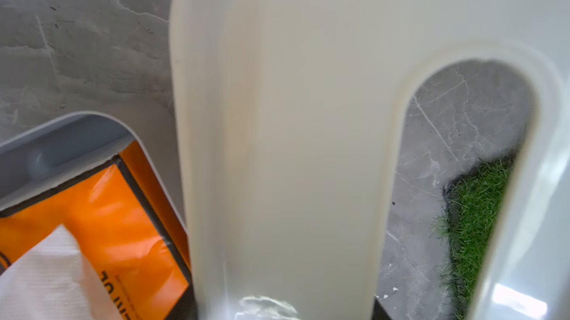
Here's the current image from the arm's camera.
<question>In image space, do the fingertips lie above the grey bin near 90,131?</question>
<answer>no</answer>
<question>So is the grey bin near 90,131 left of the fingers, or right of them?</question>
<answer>left</answer>
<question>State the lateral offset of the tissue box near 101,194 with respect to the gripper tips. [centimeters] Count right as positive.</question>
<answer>-9.1</answer>
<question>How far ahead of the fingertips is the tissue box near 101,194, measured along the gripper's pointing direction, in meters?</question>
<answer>0.055</answer>
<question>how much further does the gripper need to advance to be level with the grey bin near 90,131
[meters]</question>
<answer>0.133</answer>
